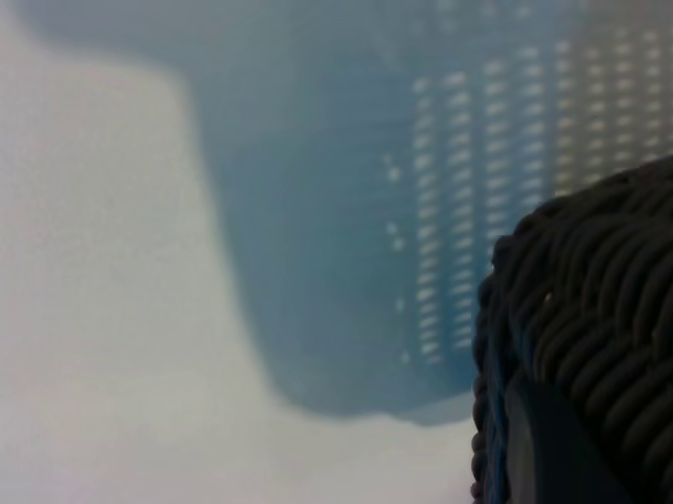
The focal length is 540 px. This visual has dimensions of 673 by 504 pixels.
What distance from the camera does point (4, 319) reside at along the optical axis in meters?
0.148

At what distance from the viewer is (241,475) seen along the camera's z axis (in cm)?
20.0
